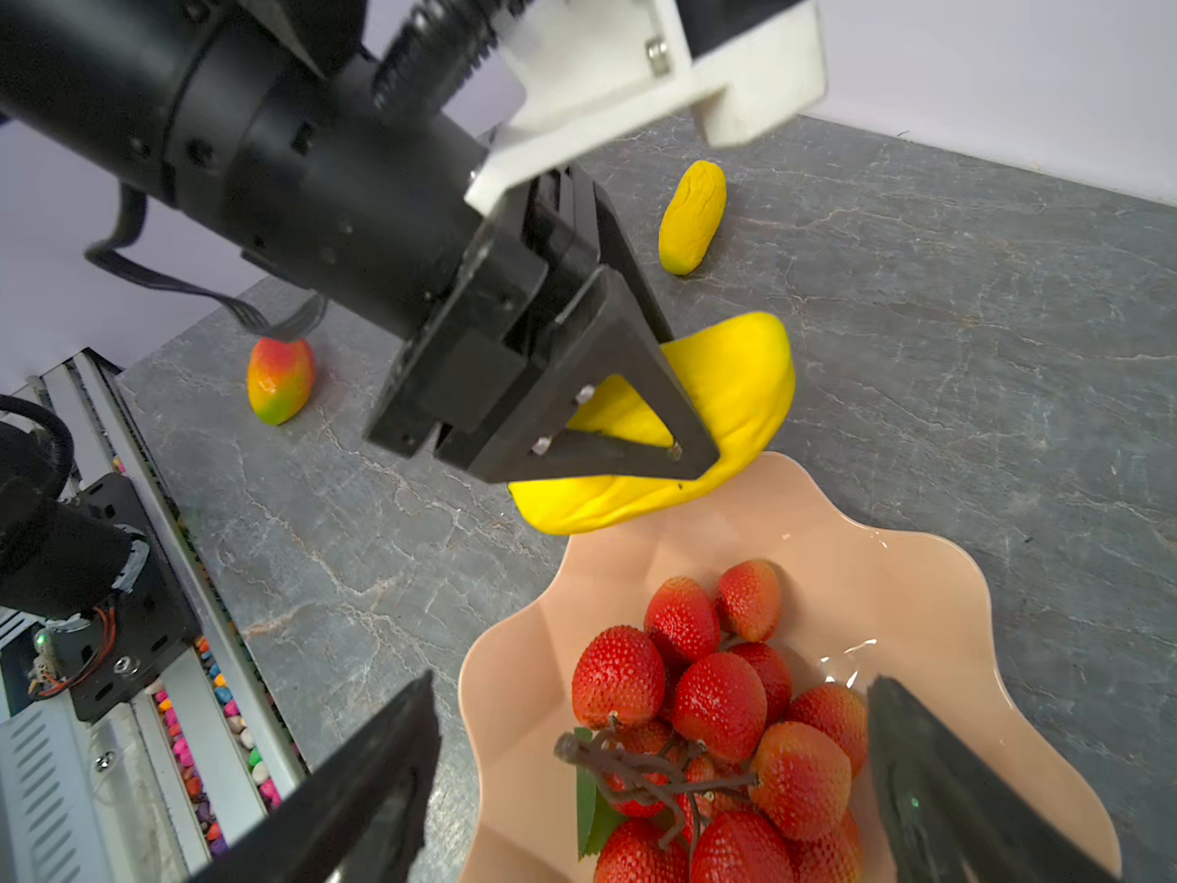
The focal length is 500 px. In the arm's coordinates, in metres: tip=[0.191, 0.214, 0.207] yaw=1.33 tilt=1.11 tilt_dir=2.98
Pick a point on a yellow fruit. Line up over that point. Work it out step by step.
Yellow fruit: pixel (747, 383)
Going straight down, the gripper lands at: (693, 763)
Gap right in the image ≈ 0.032 m
Gap up in the image ≈ 0.097 m
Image right, in the arm's axes = (cos(yaw), sin(yaw)) = (cos(1.33), sin(1.33)) = (0.238, 0.971)
Image up, in the arm's axes = (-sin(yaw), cos(yaw)) = (-0.971, 0.238)
Move = gap right × image right + gap up × image up = 0.032 × (0.238, 0.971) + 0.097 × (-0.971, 0.238) = (-0.087, 0.054) m
New position = tip + move = (0.191, 0.214) + (-0.087, 0.054) = (0.104, 0.268) m
Length of the move = √((-0.087)² + 0.054²) = 0.102 m
Lined up already (within 0.02 m)? 0.102 ≥ 0.02, so no
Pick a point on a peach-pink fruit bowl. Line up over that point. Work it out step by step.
Peach-pink fruit bowl: pixel (916, 582)
Going straight down, the gripper lands at: (693, 763)
Gap right in the image ≈ 0.109 m
Gap up in the image ≈ 0.068 m
Image right, in the arm's axes = (cos(yaw), sin(yaw)) = (cos(1.33), sin(1.33)) = (0.238, 0.971)
Image up, in the arm's axes = (-sin(yaw), cos(yaw)) = (-0.971, 0.238)
Move = gap right × image right + gap up × image up = 0.109 × (0.238, 0.971) + 0.068 × (-0.971, 0.238) = (-0.040, 0.122) m
New position = tip + move = (0.191, 0.214) + (-0.040, 0.122) = (0.151, 0.336) m
Length of the move = √((-0.040)² + 0.122²) = 0.128 m
Lined up already (within 0.02 m)? 0.128 ≥ 0.02, so no
